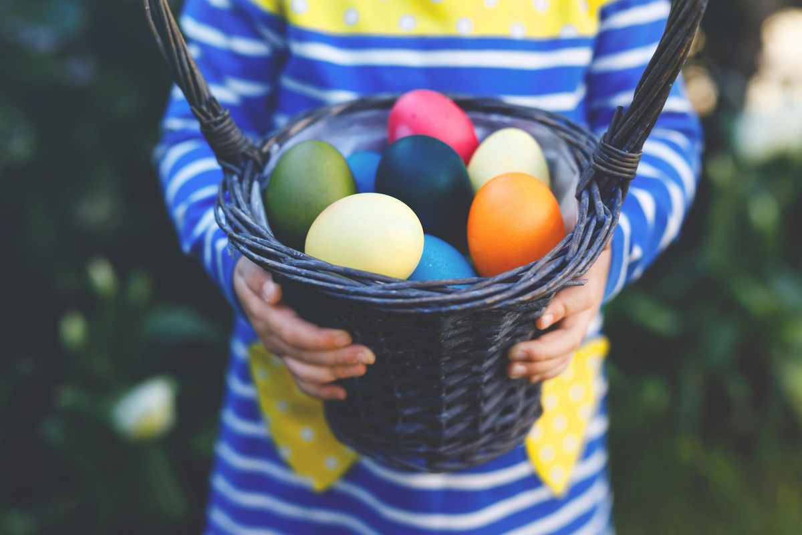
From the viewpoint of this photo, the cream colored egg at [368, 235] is 45.2 cm away.
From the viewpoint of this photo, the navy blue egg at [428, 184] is 48.9 cm away.
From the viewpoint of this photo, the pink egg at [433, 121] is 51.4 cm away.
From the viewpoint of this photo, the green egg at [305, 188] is 48.0 cm away.
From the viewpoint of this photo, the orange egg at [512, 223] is 46.7 cm away.
